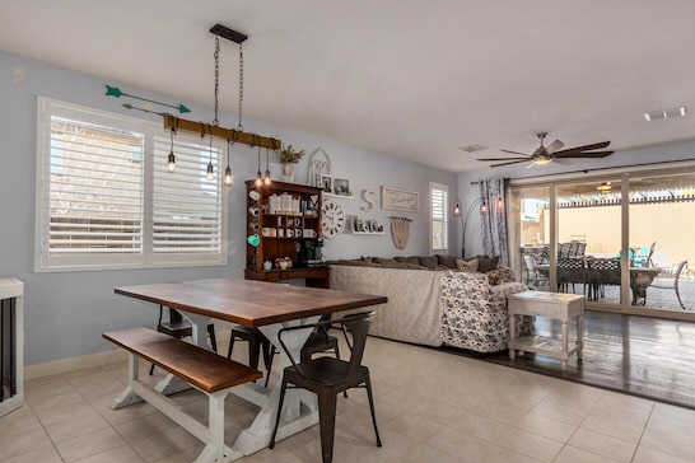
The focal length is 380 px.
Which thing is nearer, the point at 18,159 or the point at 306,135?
the point at 18,159

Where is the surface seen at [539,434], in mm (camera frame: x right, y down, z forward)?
(1193, 1270, 2403)

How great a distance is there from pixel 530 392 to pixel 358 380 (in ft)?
5.67

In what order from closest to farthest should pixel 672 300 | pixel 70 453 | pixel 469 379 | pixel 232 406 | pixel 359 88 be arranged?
pixel 70 453 < pixel 232 406 < pixel 469 379 < pixel 359 88 < pixel 672 300

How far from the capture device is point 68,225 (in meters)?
3.46

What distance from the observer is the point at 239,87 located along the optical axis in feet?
12.9

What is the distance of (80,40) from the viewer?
2982 millimetres

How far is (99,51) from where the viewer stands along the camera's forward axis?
316 cm

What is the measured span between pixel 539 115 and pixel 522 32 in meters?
2.12

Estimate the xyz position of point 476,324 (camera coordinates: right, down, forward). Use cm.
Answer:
(133, 97, 398)

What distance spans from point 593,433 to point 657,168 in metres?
5.72

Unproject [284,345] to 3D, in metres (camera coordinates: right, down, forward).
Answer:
(-0.37, 0.66, 2.20)

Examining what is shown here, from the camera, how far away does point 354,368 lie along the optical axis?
83.5 inches

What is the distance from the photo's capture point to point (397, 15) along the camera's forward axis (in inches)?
107

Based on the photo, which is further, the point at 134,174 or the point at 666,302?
the point at 666,302

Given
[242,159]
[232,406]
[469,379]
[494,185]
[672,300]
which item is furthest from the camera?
[494,185]

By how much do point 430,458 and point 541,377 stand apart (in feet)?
5.96

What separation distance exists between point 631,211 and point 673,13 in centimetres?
488

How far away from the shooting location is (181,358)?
2.30 m

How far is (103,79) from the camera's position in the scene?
370cm

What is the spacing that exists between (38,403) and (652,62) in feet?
18.5

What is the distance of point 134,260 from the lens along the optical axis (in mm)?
3896

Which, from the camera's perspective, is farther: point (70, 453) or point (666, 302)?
point (666, 302)
